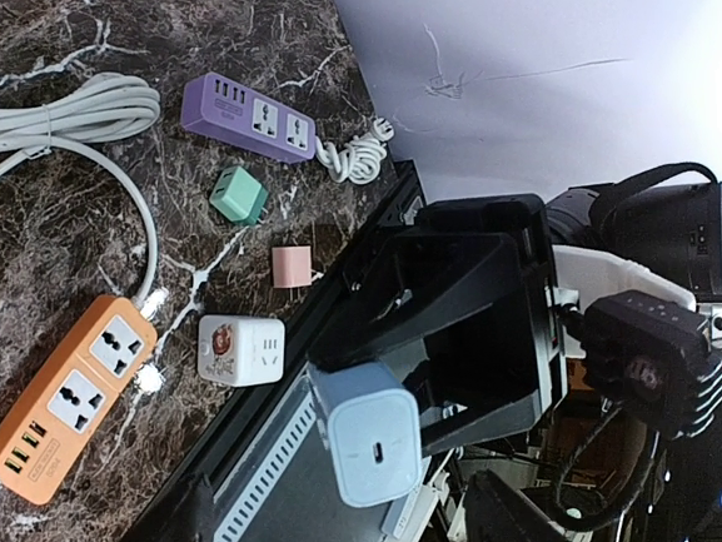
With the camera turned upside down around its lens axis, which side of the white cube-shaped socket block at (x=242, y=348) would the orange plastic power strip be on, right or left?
right

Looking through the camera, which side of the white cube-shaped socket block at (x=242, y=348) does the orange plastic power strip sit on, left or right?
left

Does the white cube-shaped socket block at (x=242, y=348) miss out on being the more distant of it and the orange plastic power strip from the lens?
no

